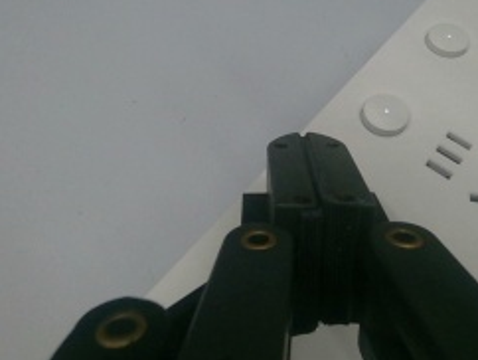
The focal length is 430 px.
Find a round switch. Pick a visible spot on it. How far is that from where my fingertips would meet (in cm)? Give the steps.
Where the fingertips would meet: pixel (290, 167), depth: about 11.2 cm
Round switch: pixel (384, 113), depth: about 13.5 cm
Forward = object depth - fingertip depth = 13.5 - 11.2 = 2.3 cm
Right of the fingertips: about 3.1 cm
Down from the fingertips: about -1.5 cm
Distance = sqrt(forward^2 + right^2 + down^2) = sqrt(2.3^2 + 3.1^2 + (-1.5)^2) = 4.1 cm
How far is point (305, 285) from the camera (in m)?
0.077
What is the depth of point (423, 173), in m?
0.125
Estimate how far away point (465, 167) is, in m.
0.127
